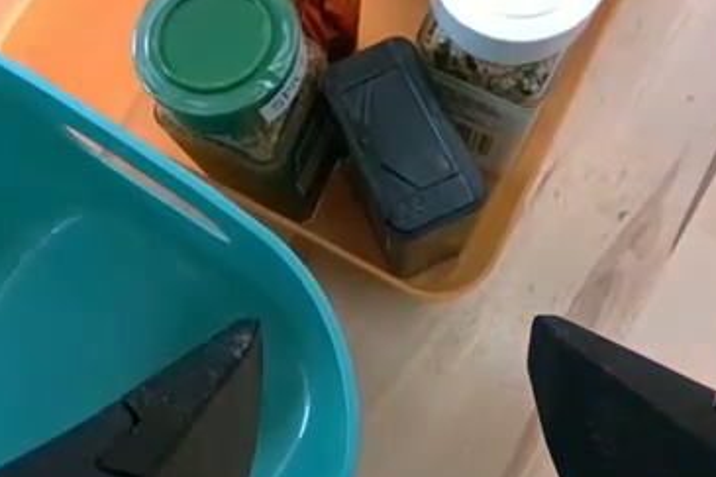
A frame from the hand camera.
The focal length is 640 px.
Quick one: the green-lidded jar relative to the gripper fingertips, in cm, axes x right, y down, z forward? (-3.9, -6.3, 5.4)
